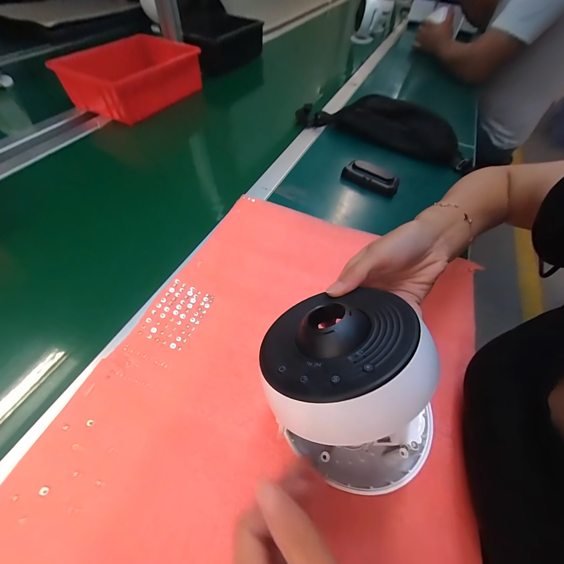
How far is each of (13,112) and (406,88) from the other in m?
1.158

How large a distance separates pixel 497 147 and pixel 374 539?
125.5 centimetres

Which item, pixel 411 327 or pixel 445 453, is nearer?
pixel 411 327

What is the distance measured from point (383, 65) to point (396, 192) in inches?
20.91

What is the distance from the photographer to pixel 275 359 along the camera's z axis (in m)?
0.169

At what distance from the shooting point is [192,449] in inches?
9.37

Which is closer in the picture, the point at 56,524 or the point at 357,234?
the point at 56,524

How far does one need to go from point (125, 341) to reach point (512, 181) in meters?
0.465

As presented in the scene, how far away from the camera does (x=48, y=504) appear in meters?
0.210

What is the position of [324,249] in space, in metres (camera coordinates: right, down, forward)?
(0.064, -0.049, 0.381)

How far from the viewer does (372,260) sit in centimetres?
20.1

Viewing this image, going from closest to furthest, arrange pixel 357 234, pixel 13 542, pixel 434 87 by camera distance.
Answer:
1. pixel 13 542
2. pixel 357 234
3. pixel 434 87

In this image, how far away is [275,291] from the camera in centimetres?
34.4

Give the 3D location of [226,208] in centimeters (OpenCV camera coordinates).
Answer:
(-30.4, -40.3, 140.5)

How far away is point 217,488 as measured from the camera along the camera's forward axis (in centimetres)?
22.2

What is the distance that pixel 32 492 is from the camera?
21.3 cm

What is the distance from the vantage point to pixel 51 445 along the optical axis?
22.9cm

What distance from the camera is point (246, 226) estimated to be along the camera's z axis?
40.0cm

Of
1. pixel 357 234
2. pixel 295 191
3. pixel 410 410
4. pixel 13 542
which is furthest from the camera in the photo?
pixel 295 191

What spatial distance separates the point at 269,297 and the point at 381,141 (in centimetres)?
46.0

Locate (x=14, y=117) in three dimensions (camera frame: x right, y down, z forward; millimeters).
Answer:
(-758, -466, 724)

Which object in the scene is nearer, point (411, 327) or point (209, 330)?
point (411, 327)

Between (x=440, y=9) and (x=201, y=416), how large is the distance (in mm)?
1238
